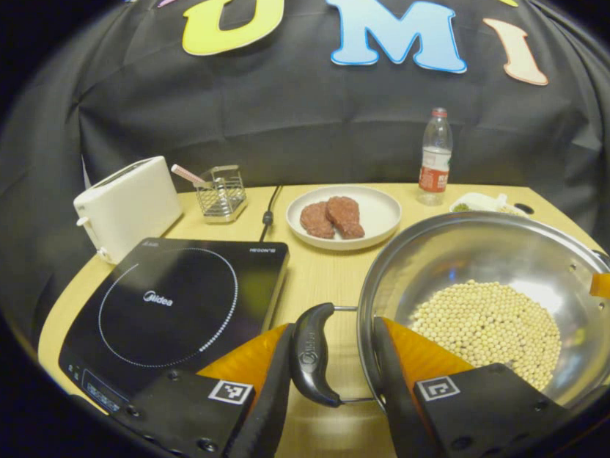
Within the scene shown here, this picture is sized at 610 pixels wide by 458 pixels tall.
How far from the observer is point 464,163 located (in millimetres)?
479

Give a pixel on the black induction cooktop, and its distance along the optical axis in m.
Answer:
[176, 299], 0.227 m

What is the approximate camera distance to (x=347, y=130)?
501mm

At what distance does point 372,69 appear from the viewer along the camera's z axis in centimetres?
39.7

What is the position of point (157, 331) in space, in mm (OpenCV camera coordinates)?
(-156, 120, 186)

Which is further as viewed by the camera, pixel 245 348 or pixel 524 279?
pixel 524 279

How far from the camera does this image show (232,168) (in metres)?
0.484

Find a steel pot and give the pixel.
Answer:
[492, 255]

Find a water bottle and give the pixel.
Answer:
[435, 155]

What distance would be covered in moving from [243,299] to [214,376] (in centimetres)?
15.4

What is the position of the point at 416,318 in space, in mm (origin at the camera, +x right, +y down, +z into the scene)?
(102, 97, 185)

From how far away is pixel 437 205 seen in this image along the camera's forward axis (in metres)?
0.439

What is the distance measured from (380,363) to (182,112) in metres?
0.700

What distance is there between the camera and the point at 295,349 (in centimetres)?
10.8

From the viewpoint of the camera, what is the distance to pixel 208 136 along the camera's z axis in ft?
1.793

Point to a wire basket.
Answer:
(221, 192)

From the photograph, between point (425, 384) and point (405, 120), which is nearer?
point (425, 384)

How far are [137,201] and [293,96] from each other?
43.2 centimetres

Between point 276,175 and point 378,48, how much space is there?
0.457 m

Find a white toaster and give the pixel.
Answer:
[128, 203]

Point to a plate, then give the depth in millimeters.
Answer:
[377, 207], 445 millimeters

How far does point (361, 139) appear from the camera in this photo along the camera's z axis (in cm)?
50.9

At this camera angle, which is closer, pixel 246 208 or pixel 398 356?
pixel 398 356
